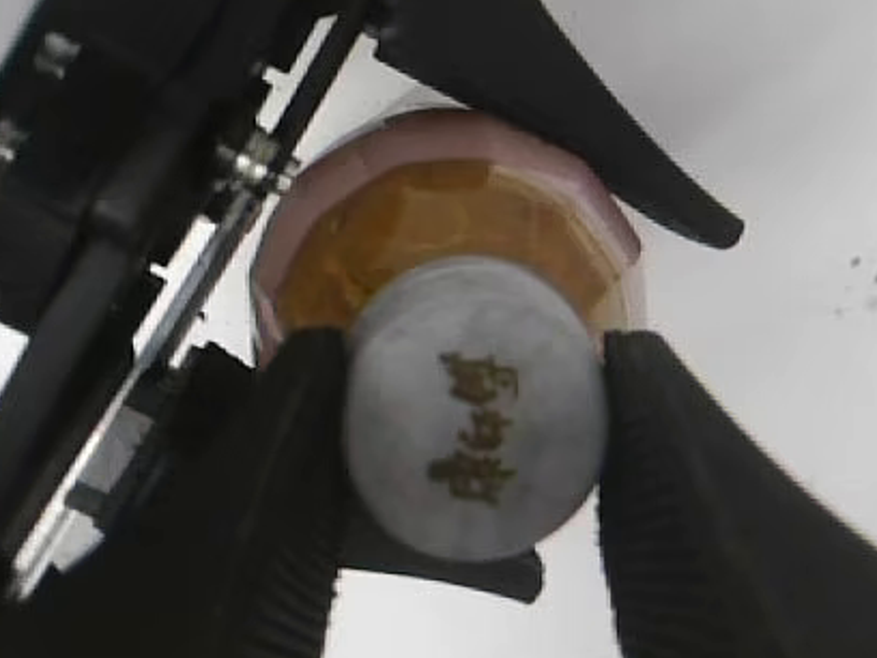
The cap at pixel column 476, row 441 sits 1.7 cm from the gripper's fingertips.
